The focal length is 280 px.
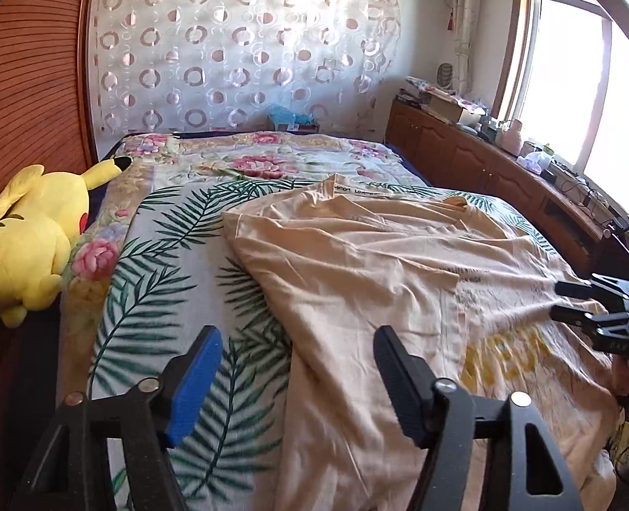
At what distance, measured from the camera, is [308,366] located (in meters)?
0.161

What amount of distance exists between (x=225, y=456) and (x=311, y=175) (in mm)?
992

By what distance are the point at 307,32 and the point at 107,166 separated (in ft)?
5.578

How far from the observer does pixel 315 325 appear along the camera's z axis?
181mm

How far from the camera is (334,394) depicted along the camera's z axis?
5.73 inches

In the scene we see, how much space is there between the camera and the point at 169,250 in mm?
225

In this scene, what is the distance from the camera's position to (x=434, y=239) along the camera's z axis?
29.9cm

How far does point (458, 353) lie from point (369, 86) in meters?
2.164

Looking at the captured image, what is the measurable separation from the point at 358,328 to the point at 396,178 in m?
1.109

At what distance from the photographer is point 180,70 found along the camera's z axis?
4.545 feet

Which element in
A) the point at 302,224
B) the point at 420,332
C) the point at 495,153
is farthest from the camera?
the point at 495,153

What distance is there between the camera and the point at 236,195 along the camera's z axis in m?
0.307

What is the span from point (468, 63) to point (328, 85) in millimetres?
1151

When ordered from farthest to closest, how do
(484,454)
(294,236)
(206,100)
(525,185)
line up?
(206,100), (525,185), (294,236), (484,454)

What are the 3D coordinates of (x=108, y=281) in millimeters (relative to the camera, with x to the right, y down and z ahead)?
(-395, 48, 425)

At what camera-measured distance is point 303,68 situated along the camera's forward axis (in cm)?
165.3

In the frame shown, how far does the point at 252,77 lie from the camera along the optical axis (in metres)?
1.597

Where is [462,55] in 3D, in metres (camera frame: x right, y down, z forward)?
(1.157, -1.522, 1.485)

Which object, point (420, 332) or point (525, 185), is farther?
point (525, 185)

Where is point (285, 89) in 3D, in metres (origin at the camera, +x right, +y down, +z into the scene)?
(-0.186, -1.189, 1.724)

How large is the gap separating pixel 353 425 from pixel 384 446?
0.074 feet

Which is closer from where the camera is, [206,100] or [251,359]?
[251,359]

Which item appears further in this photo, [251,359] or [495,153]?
[495,153]
